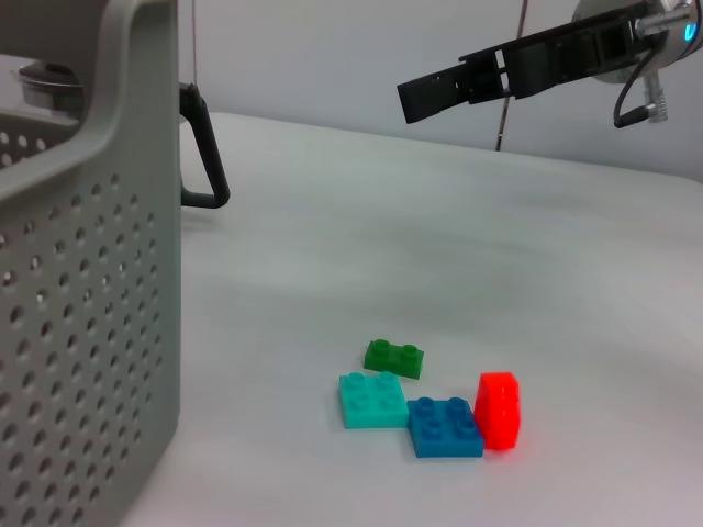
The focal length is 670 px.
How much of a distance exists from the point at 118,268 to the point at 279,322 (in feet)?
0.66

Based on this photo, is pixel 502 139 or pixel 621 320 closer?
pixel 621 320

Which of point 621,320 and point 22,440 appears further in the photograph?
point 621,320

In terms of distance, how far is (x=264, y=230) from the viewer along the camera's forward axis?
541 millimetres

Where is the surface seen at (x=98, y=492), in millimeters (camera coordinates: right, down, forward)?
(-85, 78, 233)

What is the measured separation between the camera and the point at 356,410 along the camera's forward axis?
0.33 m

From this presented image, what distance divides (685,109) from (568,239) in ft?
0.99

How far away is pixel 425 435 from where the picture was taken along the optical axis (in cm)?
31.4

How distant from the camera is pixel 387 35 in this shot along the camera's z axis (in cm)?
80.3

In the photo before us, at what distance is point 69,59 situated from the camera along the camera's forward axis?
0.28 meters

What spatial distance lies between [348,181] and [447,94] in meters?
0.34

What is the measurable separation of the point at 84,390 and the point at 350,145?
1.971ft

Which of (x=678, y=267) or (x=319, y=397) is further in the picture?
(x=678, y=267)

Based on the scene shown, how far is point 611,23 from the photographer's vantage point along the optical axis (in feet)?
0.98

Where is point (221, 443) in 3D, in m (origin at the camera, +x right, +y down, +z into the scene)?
(-0.058, 0.082, 0.316)

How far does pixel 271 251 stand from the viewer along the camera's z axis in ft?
1.66

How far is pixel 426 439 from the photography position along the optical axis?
31.2 cm
